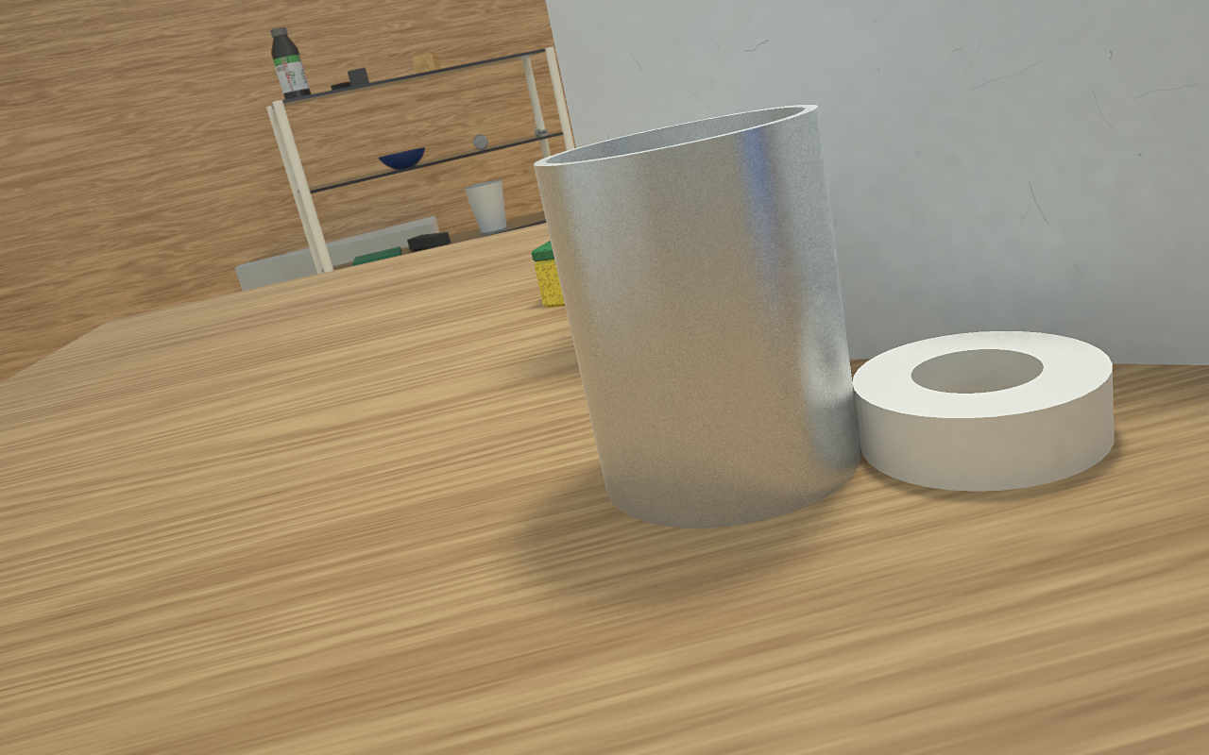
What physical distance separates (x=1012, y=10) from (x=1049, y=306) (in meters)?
0.086

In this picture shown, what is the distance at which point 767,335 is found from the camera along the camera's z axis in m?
0.208

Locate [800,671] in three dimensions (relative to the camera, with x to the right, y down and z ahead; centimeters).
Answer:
(3.6, 5.4, 16.6)

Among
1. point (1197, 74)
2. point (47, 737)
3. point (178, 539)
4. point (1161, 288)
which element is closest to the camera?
point (47, 737)

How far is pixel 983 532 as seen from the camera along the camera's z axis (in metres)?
0.197

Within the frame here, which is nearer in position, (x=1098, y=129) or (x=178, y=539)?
(x=1098, y=129)

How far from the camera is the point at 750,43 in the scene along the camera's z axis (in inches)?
11.64

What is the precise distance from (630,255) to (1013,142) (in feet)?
0.435

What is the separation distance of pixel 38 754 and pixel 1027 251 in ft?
0.933

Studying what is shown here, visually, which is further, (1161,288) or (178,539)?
(178,539)

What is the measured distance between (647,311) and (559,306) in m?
0.279

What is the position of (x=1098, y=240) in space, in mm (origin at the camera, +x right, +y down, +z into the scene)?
(141, -39, 258)

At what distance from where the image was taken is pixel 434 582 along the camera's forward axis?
226 mm

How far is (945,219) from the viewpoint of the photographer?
280 millimetres

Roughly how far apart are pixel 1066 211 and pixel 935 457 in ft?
0.316

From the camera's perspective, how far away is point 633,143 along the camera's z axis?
258 millimetres

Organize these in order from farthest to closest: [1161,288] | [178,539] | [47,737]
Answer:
[178,539]
[1161,288]
[47,737]

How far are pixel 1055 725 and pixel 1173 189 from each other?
0.550ft

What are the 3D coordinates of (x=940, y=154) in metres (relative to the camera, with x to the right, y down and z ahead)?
(0.102, -0.068, 0.274)

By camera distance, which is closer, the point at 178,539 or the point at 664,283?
the point at 664,283

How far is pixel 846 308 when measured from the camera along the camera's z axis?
311 millimetres

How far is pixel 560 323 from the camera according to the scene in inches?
17.70

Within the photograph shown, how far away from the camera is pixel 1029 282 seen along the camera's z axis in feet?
0.896
